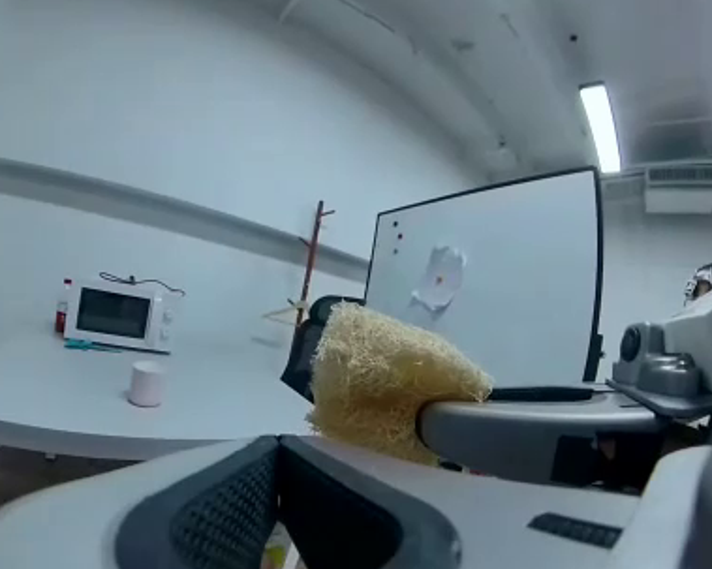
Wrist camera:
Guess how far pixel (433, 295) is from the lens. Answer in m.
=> 1.35 meters
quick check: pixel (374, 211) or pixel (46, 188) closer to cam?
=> Pixel (46, 188)
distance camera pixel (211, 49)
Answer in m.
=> 1.26 meters
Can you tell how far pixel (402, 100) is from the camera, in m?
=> 2.41 meters
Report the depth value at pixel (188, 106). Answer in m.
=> 1.21 meters
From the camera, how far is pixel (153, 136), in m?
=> 1.09 meters
